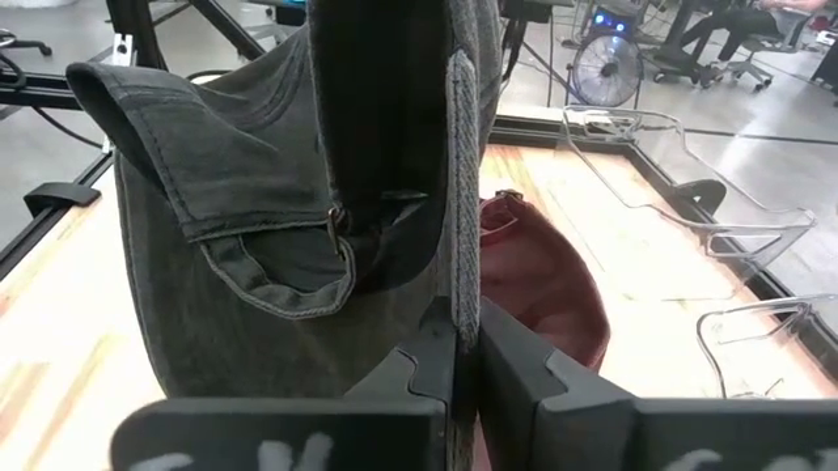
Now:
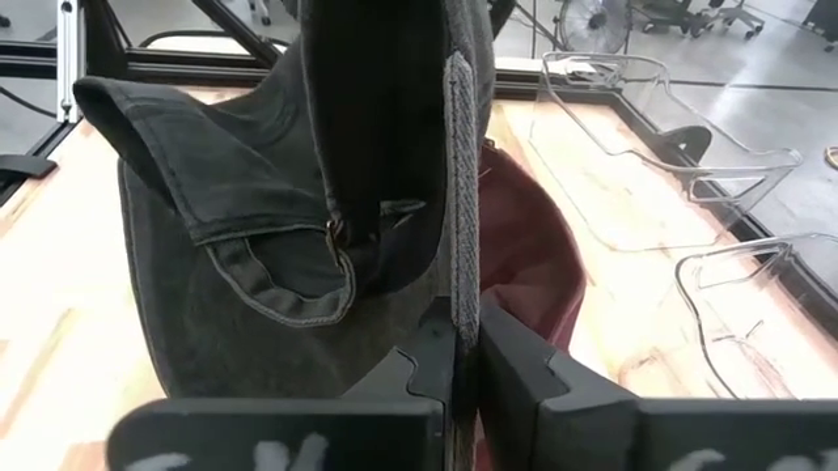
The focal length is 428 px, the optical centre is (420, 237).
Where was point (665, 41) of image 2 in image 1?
[676, 90]
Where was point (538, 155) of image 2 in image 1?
[556, 201]
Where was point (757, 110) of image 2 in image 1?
[769, 163]
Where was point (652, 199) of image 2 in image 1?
[668, 250]
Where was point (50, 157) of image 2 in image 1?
[94, 186]
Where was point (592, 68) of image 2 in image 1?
[609, 120]
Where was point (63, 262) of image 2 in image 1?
[102, 288]
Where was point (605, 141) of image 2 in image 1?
[623, 193]
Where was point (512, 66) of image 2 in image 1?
[533, 114]
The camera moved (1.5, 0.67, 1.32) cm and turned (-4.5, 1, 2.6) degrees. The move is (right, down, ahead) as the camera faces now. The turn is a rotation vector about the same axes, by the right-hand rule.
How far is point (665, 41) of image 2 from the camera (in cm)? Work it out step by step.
In image 1: (676, 90)
Lens distortion: small
Without the rotation = (676, 90) rotated by (4.5, -1, -2.6) degrees = (666, 41)
Disparity in x = 666 − 665 = 1 px, too small to triangulate
Depth ≈ 371.7 cm
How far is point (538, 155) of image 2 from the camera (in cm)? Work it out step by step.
In image 1: (556, 201)
Lens distortion: small
Without the rotation = (556, 201) rotated by (4.5, -1, -2.6) degrees = (547, 161)
Disparity in x = 547 − 538 = 9 px, too small to triangulate
Depth ≈ 54.2 cm
